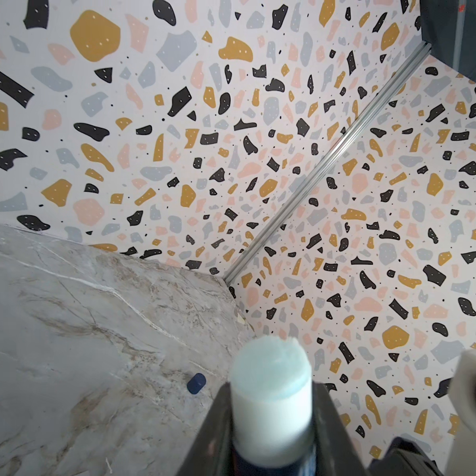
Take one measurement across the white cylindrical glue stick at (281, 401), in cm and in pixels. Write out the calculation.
Actual size ~ 2.1 cm
Edges: (231, 403), (312, 400)
Size in pixels = sqrt((312 - 231)**2 + (403 - 400)**2) = 81 px
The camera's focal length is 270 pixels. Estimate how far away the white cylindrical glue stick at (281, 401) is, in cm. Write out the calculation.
Depth = focal length * actual size / size in pixels = 270 * 2.1 / 81 = 7.0 cm
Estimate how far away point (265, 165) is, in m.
0.75
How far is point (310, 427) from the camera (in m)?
0.07
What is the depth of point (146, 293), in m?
0.59
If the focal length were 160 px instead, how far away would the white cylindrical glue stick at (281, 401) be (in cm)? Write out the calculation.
Depth = focal length * actual size / size in pixels = 160 * 2.1 / 81 = 4.1 cm
